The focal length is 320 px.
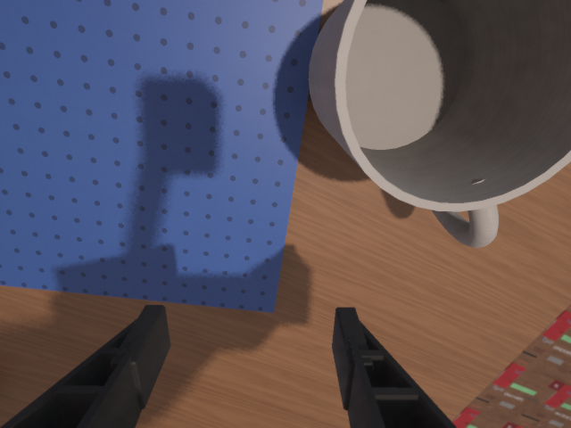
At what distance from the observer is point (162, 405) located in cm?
27.5

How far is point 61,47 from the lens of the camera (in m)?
0.167

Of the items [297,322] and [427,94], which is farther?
[297,322]

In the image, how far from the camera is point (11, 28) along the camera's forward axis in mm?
163

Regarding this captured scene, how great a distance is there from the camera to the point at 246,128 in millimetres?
185

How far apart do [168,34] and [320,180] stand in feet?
0.373

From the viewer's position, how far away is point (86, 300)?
23.1 cm

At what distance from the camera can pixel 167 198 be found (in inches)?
7.87

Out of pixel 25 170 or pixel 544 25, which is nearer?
pixel 544 25

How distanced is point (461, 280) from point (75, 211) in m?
0.263

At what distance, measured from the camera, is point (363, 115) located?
0.587 feet

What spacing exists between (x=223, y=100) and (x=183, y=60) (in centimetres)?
2.8

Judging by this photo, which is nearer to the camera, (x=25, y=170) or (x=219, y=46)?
(x=219, y=46)

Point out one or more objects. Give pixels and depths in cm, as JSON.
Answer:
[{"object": "mug", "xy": [449, 100], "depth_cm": 17.7}]

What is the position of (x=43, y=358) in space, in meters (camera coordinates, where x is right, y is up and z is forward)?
(-0.189, -0.112, 0.252)

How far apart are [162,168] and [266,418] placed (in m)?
0.234

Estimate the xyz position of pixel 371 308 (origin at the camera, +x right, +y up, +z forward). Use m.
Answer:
(0.064, -0.070, 0.239)

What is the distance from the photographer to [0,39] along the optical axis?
0.165 m
